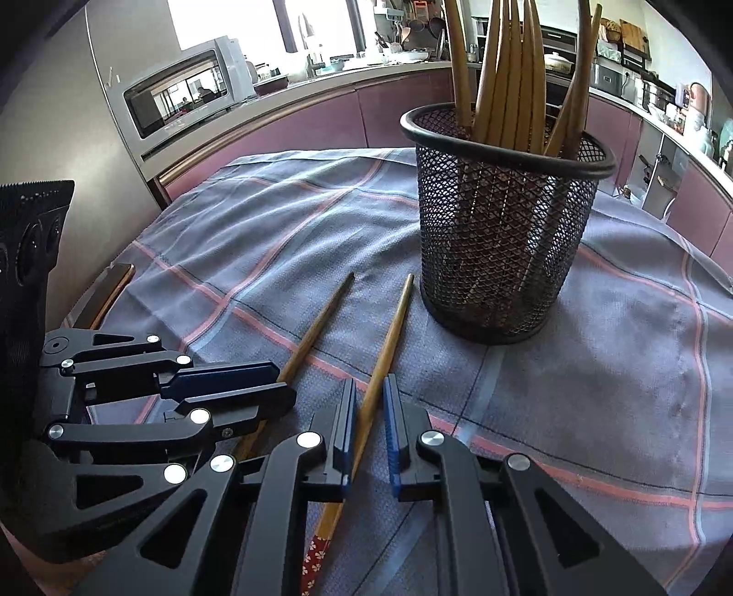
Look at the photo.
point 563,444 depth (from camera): 4 in.
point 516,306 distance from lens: 5 in.
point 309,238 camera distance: 8 in.
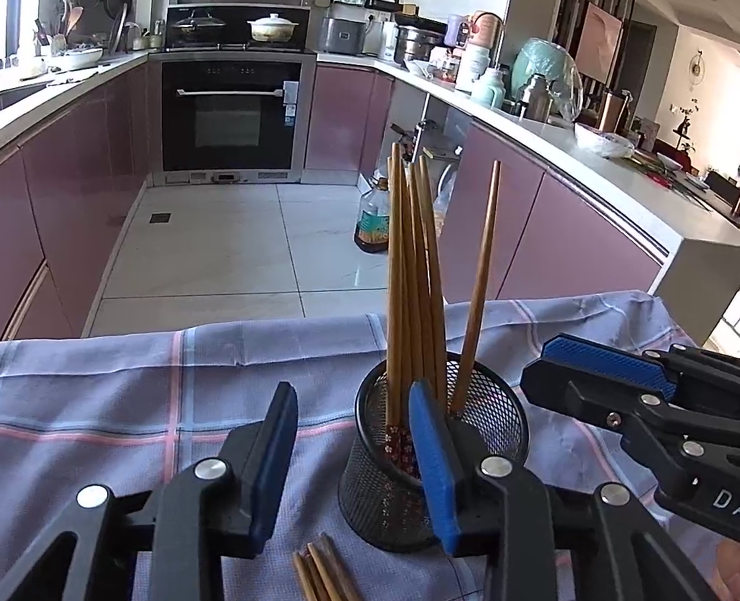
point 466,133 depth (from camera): 50 in.
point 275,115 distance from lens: 80 in.
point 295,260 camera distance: 68 in.
